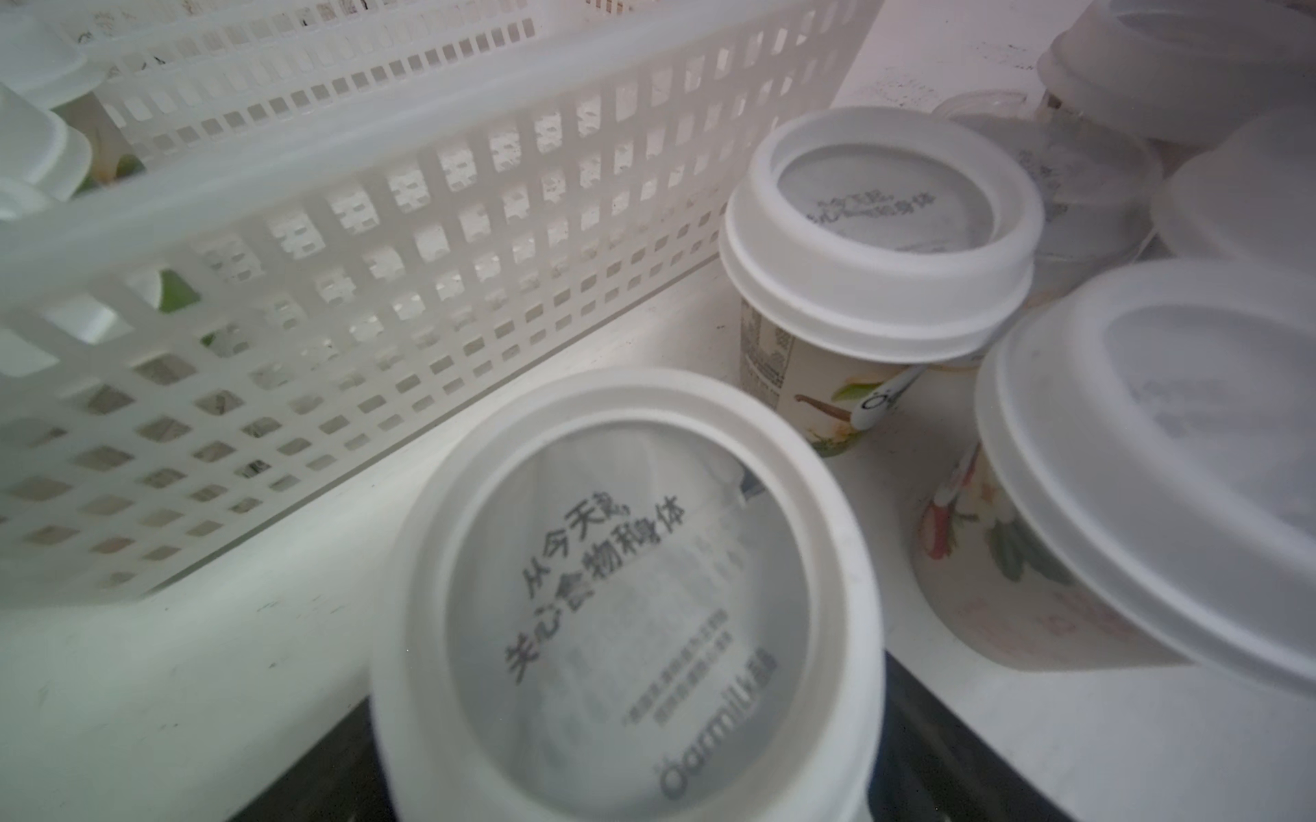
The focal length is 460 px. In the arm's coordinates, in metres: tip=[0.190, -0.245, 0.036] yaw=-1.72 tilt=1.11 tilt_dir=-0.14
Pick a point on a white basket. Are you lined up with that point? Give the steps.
White basket: pixel (395, 246)
Where the gripper would land if it went straight down: (653, 687)
Error right in the image ≈ -0.054 m
Error up in the image ≈ 0.069 m
Image right, in the arm's axes = (cos(yaw), sin(yaw)) = (cos(-1.72), sin(-1.72)) = (-0.149, -0.989)
Image up, in the arm's axes = (-sin(yaw), cos(yaw)) = (0.989, -0.149)
Move = error right * image right + error up * image up = -0.054 * (-0.149, -0.989) + 0.069 * (0.989, -0.149) = (0.076, 0.043) m
Goal = tip + move = (0.190, -0.245) + (0.076, 0.043) = (0.266, -0.202) m
Length of the move = sqrt(0.076^2 + 0.043^2) = 0.087 m
Lined up (within 0.02 m)? 0.087 >= 0.02, so no
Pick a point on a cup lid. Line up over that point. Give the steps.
Cup lid: pixel (1121, 432)
Where the gripper would land if it went straight down: (653, 687)
Error right in the image ≈ 0.072 m
Error up in the image ≈ 0.020 m
Image right, in the arm's axes = (cos(yaw), sin(yaw)) = (cos(-1.72), sin(-1.72)) = (-0.149, -0.989)
Image up, in the arm's axes = (-sin(yaw), cos(yaw)) = (0.989, -0.149)
Move = error right * image right + error up * image up = 0.072 * (-0.149, -0.989) + 0.020 * (0.989, -0.149) = (0.009, -0.074) m
Goal = tip + move = (0.190, -0.245) + (0.009, -0.074) = (0.199, -0.319) m
Length of the move = sqrt(0.009^2 + (-0.074)^2) = 0.075 m
Lined up already (within 0.02 m)? 0.075 >= 0.02, so no
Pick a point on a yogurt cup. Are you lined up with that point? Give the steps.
Yogurt cup: pixel (884, 224)
Where the gripper would land if it went straight down: (653, 687)
Error right in the image ≈ 0.060 m
Error up in the image ≈ 0.085 m
Image right, in the arm's axes = (cos(yaw), sin(yaw)) = (cos(-1.72), sin(-1.72)) = (-0.149, -0.989)
Image up, in the arm's axes = (-sin(yaw), cos(yaw)) = (0.989, -0.149)
Move = error right * image right + error up * image up = 0.060 * (-0.149, -0.989) + 0.085 * (0.989, -0.149) = (0.075, -0.072) m
Goal = tip + move = (0.190, -0.245) + (0.075, -0.072) = (0.265, -0.317) m
Length of the move = sqrt(0.075^2 + (-0.072)^2) = 0.104 m
Lined up (within 0.02 m)? 0.104 >= 0.02, so no
